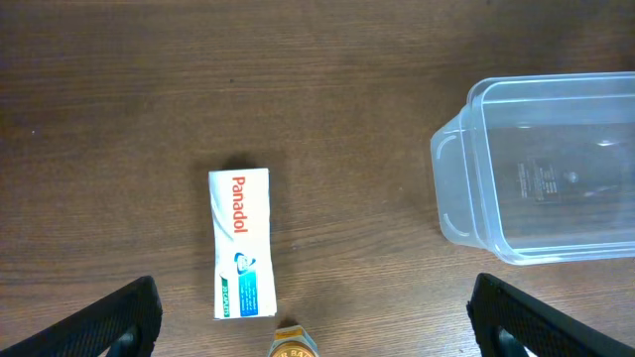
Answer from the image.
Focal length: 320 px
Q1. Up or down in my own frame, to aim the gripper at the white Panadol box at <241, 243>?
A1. Down.

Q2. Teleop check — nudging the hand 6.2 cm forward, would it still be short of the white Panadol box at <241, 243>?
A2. Yep.

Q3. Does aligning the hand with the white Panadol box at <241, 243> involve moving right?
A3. Nope.

